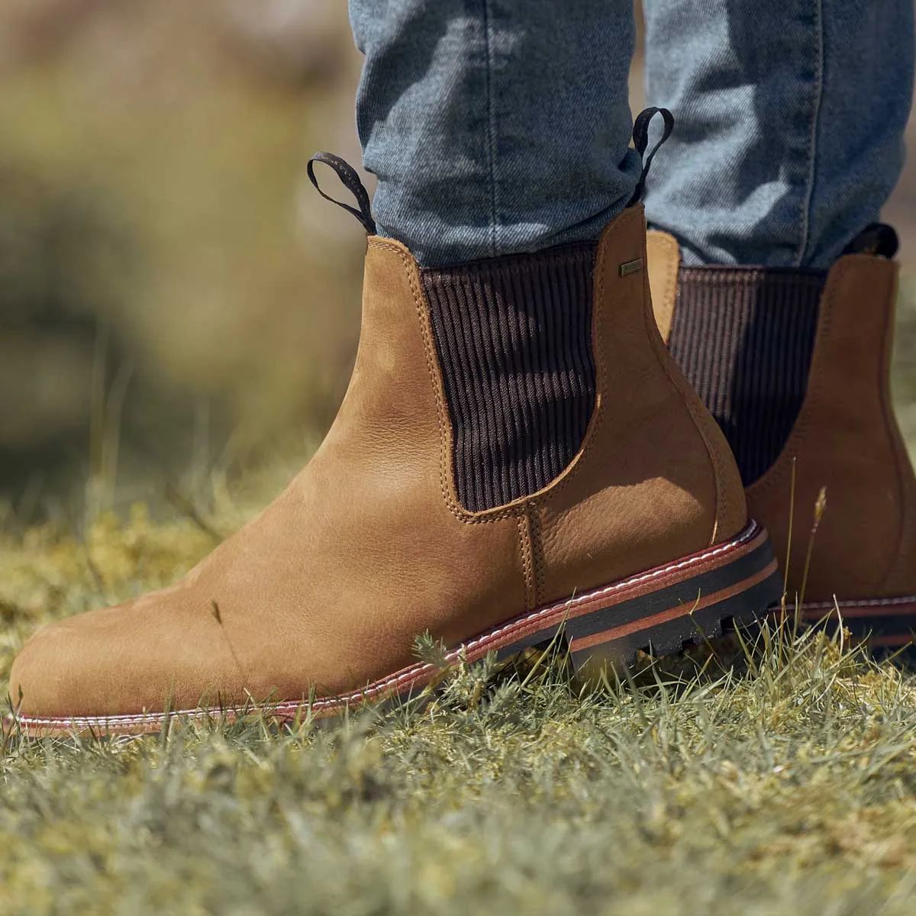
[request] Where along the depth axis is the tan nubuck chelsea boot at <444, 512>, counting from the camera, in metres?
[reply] Approximately 0.600 metres.
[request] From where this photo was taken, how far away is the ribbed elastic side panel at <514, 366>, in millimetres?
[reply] 596 millimetres.
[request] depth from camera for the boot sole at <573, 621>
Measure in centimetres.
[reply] Maybe 60.7 centimetres.
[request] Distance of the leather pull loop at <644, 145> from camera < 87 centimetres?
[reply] Yes.
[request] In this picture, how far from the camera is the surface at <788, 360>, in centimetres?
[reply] Maybe 66.9 centimetres.
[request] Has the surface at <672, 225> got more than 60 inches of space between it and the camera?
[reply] No.
